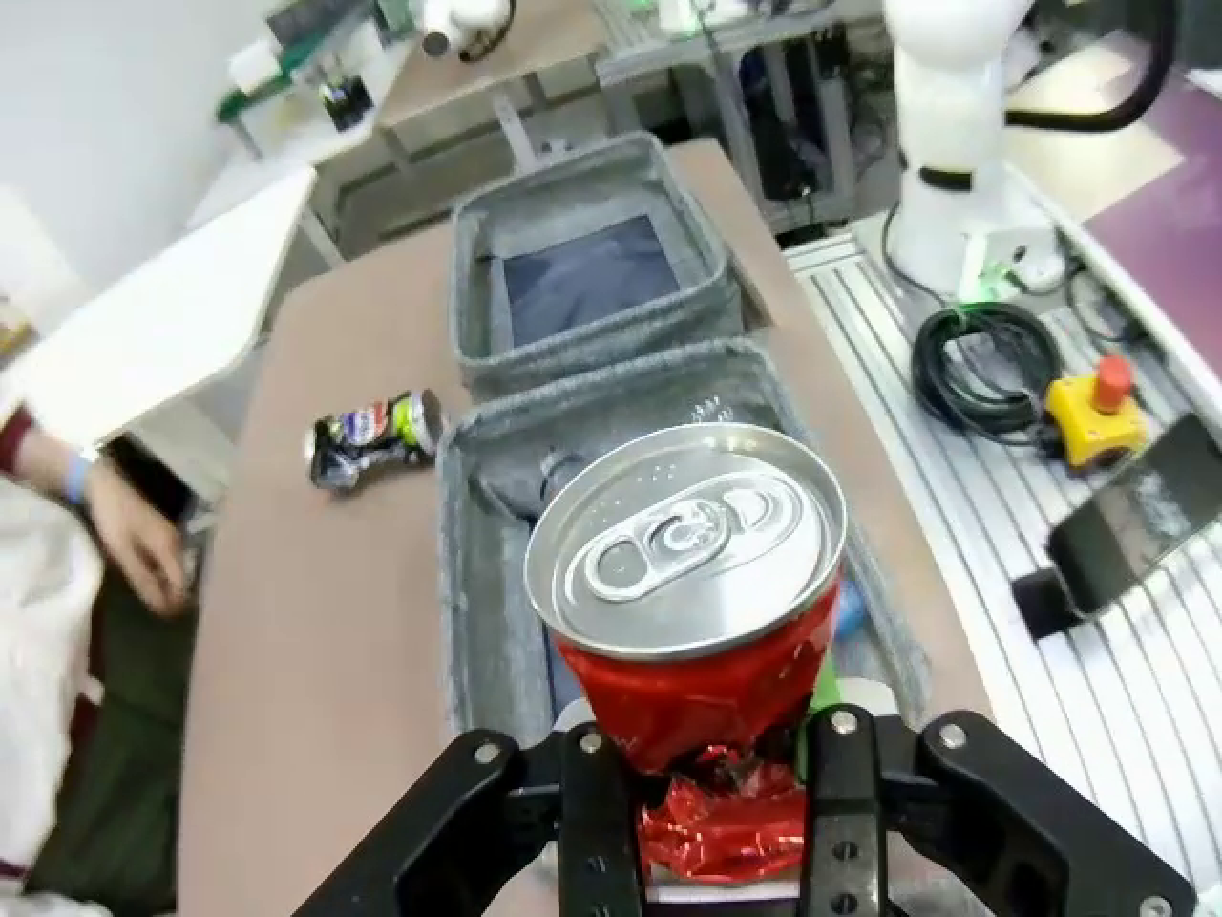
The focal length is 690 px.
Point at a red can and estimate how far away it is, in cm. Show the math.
Pixel: (684, 558)
Endpoints: (567, 659), (844, 508)
Apparent size = sqrt((844 - 567)**2 + (659 - 508)**2) = 315 px
True size ~ 4.8 cm
Depth = focal length * true size / apparent size = 690 * 4.8 / 315 = 10.5 cm
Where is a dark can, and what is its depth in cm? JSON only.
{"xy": [396, 430], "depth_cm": 54.9}
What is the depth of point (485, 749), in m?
0.110
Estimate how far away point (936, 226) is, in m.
0.628
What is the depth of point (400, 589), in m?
0.506
